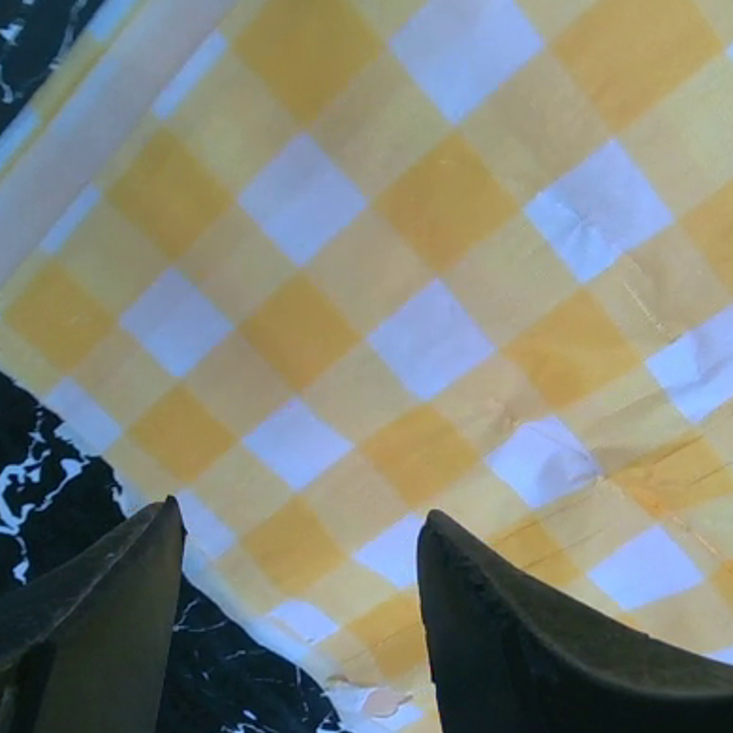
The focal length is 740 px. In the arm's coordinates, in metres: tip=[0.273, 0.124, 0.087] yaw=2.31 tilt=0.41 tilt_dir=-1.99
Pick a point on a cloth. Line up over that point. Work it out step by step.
Cloth: pixel (540, 256)
Going straight down, the gripper lands at: (340, 378)
Offset right in the image ≈ 0.049 m
Offset up in the image ≈ 0.038 m
Image right, in the arm's axes = (cos(yaw), sin(yaw)) = (cos(2.31), sin(2.31)) = (-0.674, 0.739)
Image up, in the arm's axes = (-sin(yaw), cos(yaw)) = (-0.739, -0.674)
Move = offset right * image right + offset up * image up = 0.049 * (-0.674, 0.739) + 0.038 * (-0.739, -0.674) = (-0.061, 0.011) m
Target = tip + move = (0.273, 0.124) + (-0.061, 0.011) = (0.212, 0.135) m
Distance to move = sqrt((-0.061)^2 + 0.011^2) = 0.062 m
Lined up already (within 0.02 m)? 0.062 >= 0.02, so no
